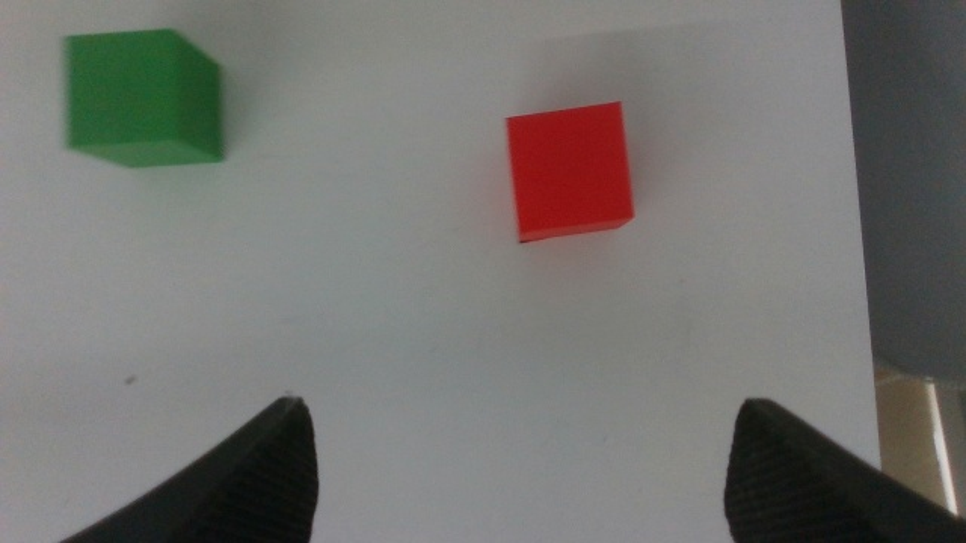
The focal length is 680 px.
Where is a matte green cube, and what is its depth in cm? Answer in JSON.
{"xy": [144, 97], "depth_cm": 29.6}
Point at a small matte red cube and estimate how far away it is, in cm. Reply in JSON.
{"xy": [569, 169], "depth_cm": 29.0}
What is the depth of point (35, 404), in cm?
34.8
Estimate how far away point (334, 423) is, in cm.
34.3
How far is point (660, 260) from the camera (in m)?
0.34
